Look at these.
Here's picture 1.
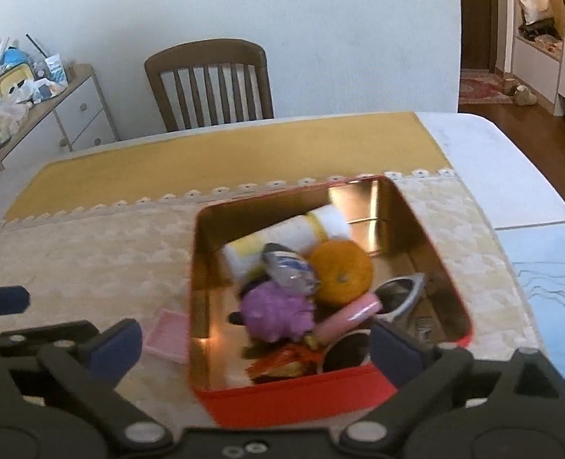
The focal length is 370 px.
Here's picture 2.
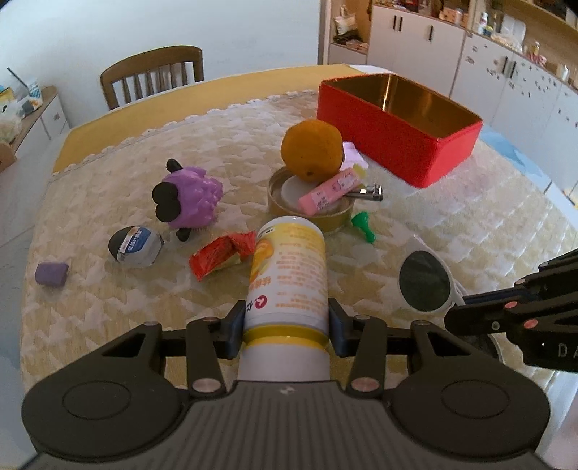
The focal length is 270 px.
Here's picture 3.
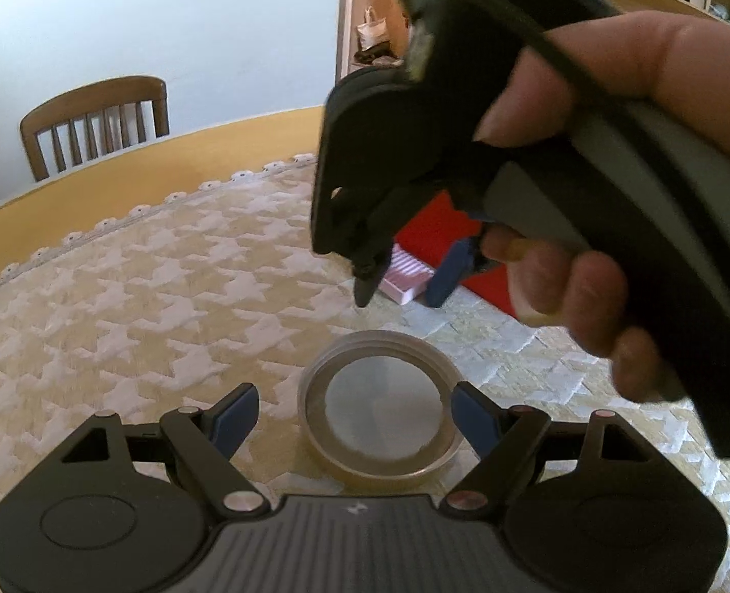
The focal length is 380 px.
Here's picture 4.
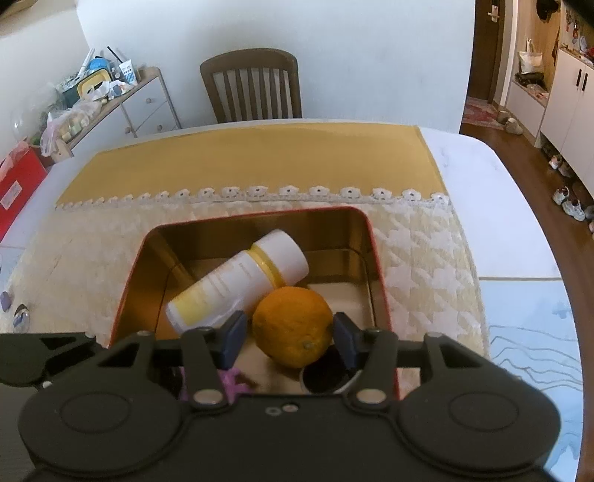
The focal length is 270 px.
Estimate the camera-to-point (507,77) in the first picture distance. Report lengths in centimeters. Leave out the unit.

236.7

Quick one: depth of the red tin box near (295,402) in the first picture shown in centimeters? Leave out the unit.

21.3

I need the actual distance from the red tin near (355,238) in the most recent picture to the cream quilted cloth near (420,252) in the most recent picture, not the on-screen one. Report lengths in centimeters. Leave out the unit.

7.4

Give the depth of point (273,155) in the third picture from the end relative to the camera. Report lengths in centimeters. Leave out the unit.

29.9

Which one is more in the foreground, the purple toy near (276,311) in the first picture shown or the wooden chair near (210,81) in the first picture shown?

purple toy

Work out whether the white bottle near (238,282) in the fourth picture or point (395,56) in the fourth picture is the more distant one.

point (395,56) in the fourth picture

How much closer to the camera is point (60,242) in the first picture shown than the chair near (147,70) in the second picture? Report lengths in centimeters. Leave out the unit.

40.1

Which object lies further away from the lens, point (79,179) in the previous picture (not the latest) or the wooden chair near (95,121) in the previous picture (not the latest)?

wooden chair near (95,121) in the previous picture (not the latest)

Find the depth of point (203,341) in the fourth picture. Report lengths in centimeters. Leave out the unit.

8.5

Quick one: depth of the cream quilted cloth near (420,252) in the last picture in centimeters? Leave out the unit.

23.8

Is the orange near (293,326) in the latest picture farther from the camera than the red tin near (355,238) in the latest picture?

no

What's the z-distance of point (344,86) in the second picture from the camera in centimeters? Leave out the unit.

33.8

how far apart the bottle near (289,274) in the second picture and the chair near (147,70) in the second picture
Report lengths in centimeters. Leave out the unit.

114.2

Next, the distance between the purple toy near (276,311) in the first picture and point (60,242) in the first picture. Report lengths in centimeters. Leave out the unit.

33.5

